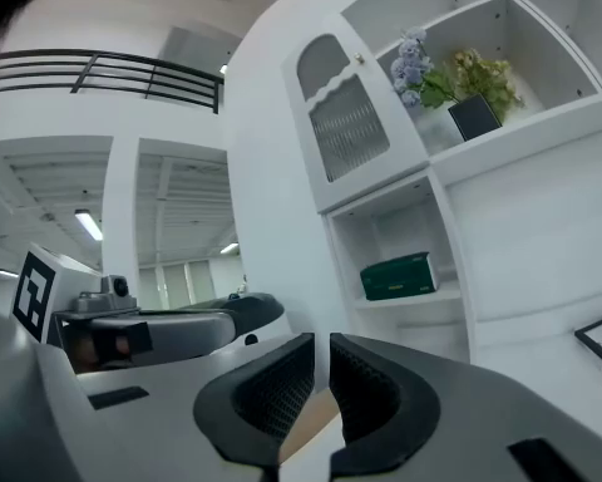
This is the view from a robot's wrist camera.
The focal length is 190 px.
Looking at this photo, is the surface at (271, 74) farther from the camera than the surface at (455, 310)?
yes
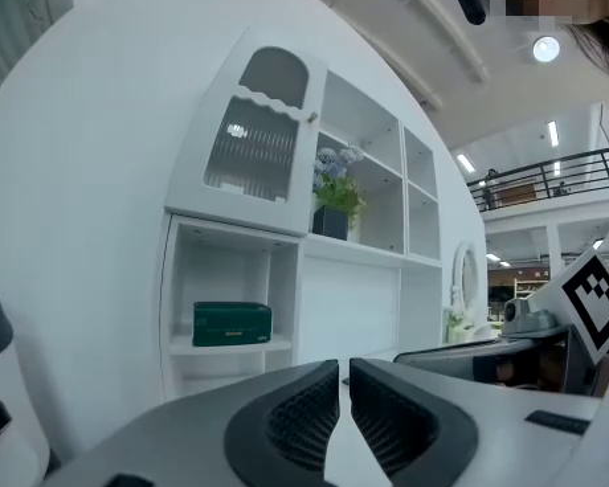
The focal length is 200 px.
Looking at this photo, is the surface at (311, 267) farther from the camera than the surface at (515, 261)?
no
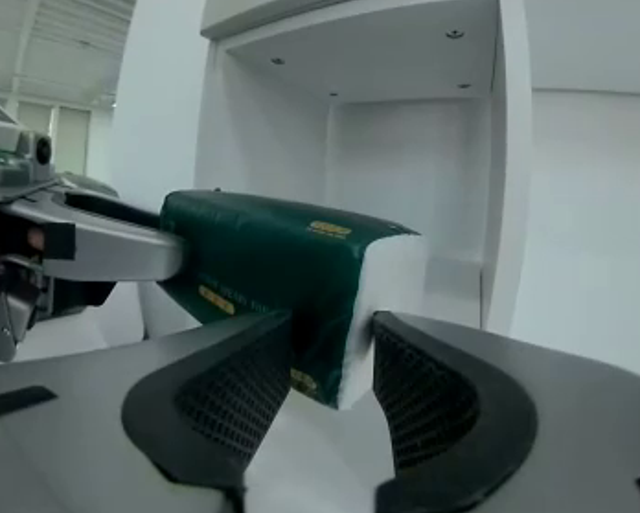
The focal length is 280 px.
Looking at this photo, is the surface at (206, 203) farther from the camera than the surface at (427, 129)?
no
